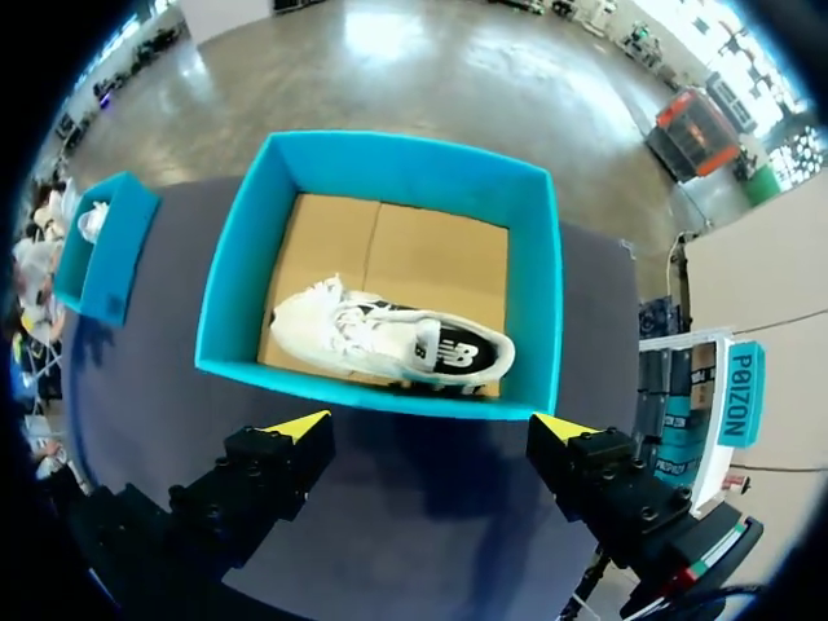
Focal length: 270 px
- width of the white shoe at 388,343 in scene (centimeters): 8
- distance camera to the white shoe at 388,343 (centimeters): 26
